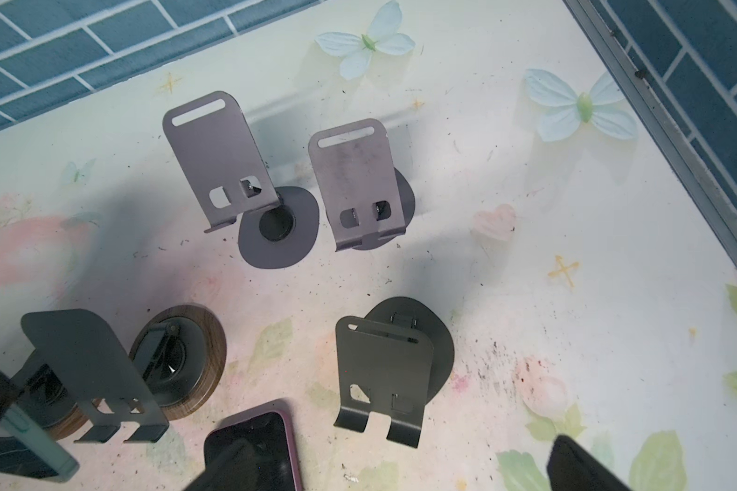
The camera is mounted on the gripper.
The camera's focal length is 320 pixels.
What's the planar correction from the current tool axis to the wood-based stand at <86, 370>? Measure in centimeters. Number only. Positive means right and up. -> [-21.5, -6.8]
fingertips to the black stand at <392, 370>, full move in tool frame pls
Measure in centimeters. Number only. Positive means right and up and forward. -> [-0.1, -4.9, 8.7]
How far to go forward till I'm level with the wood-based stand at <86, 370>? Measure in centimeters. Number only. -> 11.0
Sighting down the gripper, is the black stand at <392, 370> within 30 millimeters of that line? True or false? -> false
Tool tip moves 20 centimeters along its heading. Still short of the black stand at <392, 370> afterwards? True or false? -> false
